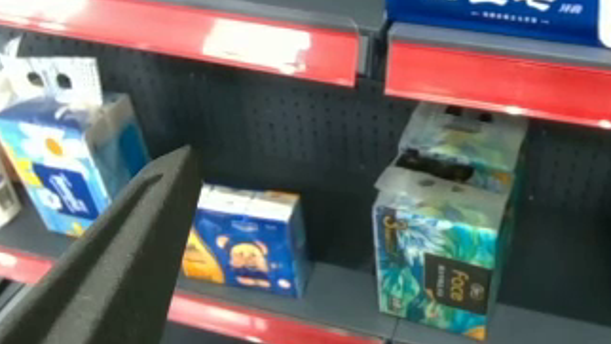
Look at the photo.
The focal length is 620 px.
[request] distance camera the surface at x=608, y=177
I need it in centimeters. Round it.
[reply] 82 cm
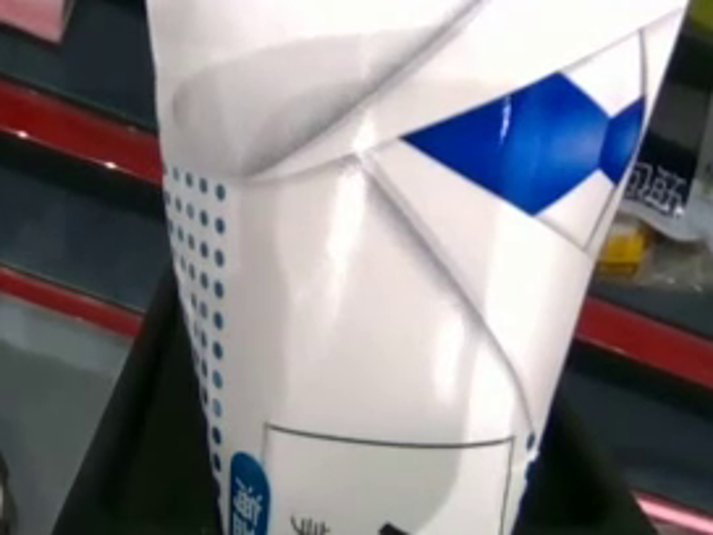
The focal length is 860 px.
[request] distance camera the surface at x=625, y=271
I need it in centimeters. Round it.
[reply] 72 cm
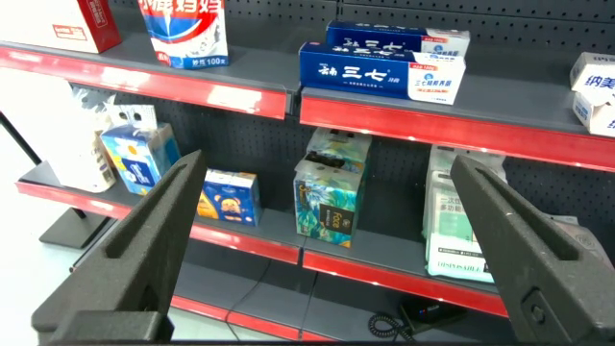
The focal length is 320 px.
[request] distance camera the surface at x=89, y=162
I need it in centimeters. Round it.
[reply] 81 cm
